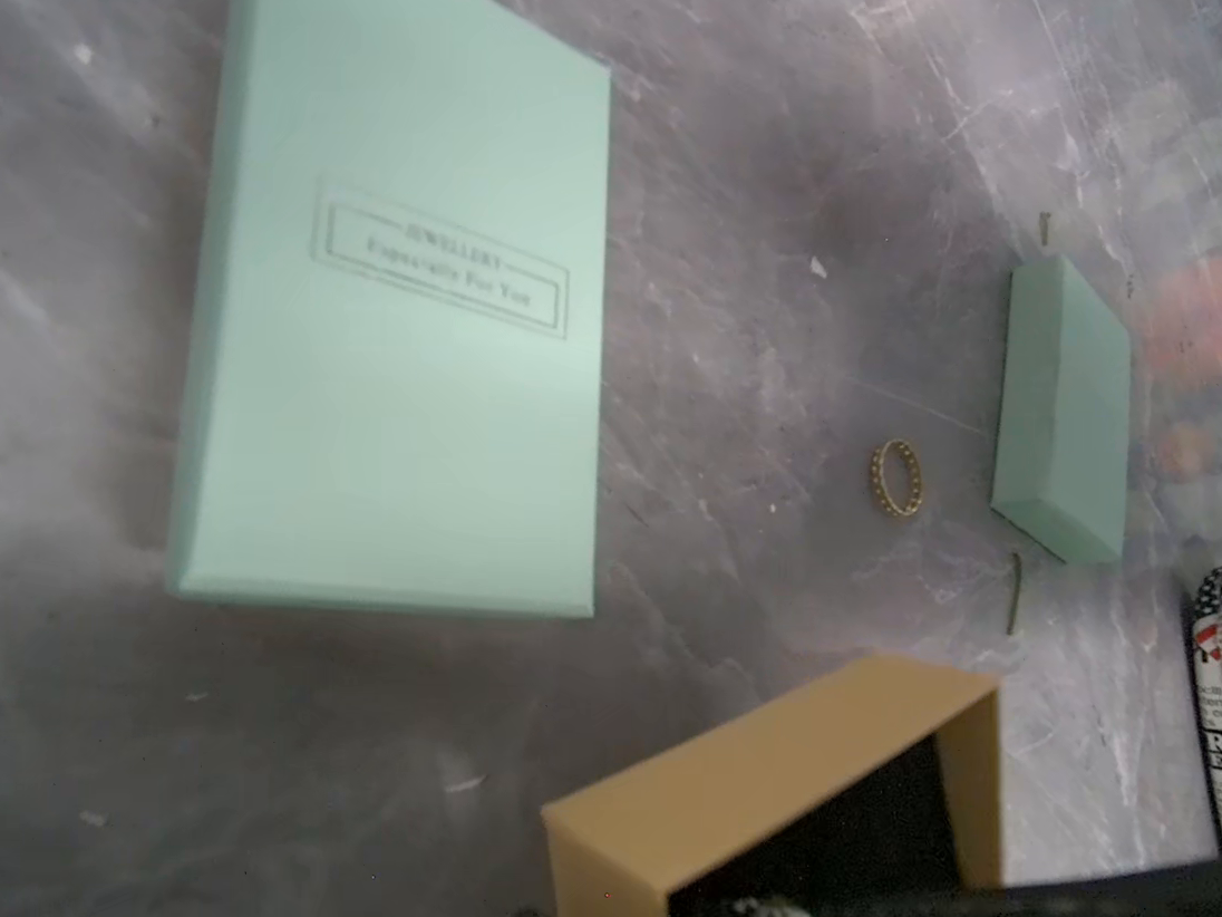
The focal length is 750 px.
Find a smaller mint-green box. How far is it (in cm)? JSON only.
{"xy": [1064, 373], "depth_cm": 22.6}
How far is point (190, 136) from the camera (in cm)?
10.5
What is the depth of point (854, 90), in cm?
20.3
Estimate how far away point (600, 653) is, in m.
0.137
